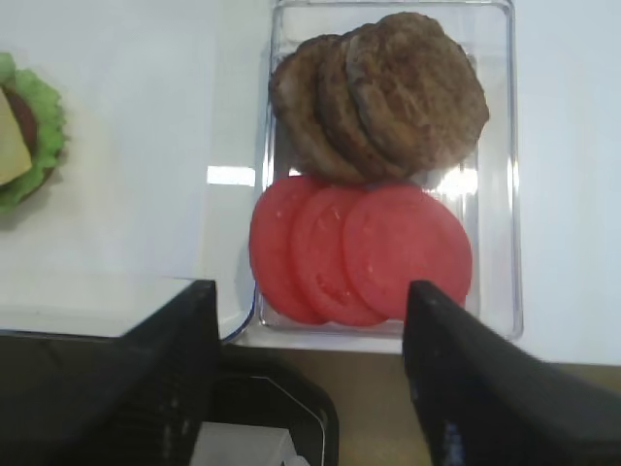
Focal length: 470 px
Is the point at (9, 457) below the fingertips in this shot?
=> Yes
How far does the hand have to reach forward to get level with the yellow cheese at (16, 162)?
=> Approximately 15.2 centimetres
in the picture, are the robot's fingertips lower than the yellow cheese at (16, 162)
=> Yes
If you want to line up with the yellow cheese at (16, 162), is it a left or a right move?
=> Left
